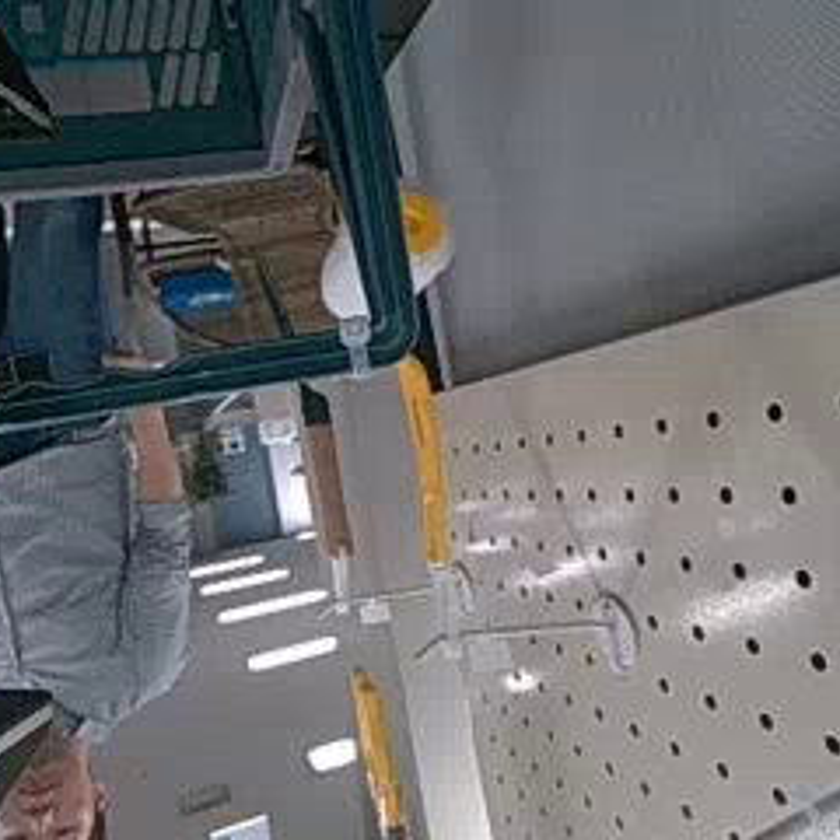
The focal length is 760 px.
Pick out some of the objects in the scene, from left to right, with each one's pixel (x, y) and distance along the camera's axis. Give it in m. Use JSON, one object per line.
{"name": "yellow plastic object", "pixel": [383, 778], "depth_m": 0.477}
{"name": "yellow plastic object", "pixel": [418, 397], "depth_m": 0.330}
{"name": "yellow plastic object", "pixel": [421, 215], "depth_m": 0.292}
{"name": "white bottle", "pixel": [425, 222], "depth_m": 0.292}
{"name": "metal pegboard hook", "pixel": [614, 628], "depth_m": 0.360}

